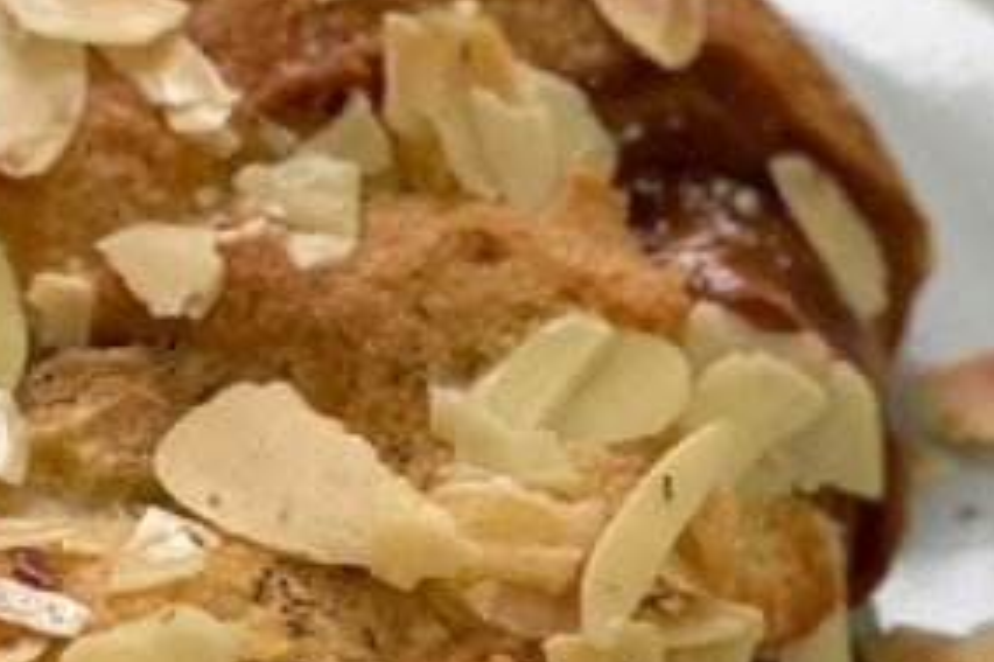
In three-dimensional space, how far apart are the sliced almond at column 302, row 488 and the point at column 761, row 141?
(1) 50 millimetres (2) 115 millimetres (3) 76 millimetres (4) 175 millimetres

1

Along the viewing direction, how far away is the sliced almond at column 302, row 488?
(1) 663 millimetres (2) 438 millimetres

2

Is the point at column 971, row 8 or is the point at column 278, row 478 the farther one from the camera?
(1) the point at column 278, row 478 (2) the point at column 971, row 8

2

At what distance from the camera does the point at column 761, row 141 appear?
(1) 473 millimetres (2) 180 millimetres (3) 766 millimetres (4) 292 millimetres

1

